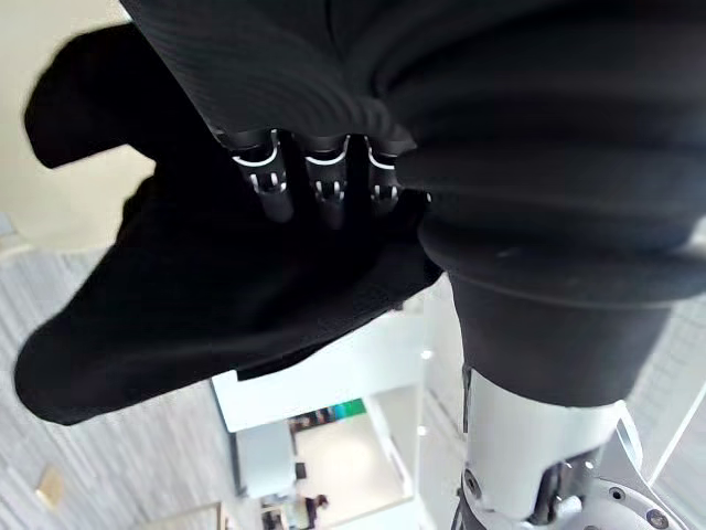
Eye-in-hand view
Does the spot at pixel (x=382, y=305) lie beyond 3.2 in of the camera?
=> yes
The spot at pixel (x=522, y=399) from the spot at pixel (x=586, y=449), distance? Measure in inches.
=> About 1.3 in, straight-line.
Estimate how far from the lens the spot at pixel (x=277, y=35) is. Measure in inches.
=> The camera is 2.2 in from the spot at pixel (x=277, y=35).
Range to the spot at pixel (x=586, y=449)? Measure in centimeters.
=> It's about 8.3 cm away.
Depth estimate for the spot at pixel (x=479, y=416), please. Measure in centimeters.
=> I'd estimate 8.7 cm.
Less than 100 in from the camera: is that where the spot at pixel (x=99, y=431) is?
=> yes
